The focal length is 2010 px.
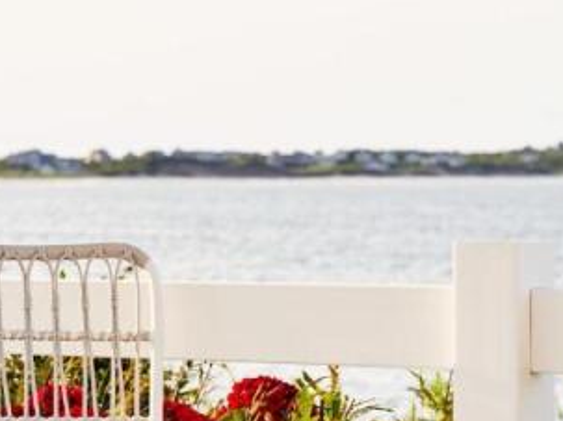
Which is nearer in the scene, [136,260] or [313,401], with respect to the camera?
[136,260]

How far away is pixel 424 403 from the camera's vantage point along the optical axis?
173 inches

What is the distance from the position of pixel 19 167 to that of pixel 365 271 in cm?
488

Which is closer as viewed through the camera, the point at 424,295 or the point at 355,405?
the point at 424,295

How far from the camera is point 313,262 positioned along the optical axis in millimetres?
26949

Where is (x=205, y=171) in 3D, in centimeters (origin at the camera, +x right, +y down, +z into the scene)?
(-105, -54, 2775)

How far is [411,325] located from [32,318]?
73 cm

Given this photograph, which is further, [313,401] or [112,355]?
[313,401]

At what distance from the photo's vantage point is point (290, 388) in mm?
4069

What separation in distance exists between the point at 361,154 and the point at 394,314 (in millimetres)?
21297

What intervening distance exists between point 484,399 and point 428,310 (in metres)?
0.19

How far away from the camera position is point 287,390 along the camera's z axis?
13.4 ft

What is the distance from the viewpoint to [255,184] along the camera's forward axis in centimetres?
2858

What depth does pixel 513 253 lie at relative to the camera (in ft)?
11.1

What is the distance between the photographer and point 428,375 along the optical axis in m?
4.87

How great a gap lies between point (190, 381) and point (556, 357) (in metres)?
1.56

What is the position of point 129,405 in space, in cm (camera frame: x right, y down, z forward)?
(-32, 41, 419)

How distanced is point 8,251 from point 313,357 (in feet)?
1.88

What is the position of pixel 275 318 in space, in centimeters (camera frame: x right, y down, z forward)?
(-1, 19, 362)

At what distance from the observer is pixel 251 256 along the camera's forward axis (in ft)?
88.3

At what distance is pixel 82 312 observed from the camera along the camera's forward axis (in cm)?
368
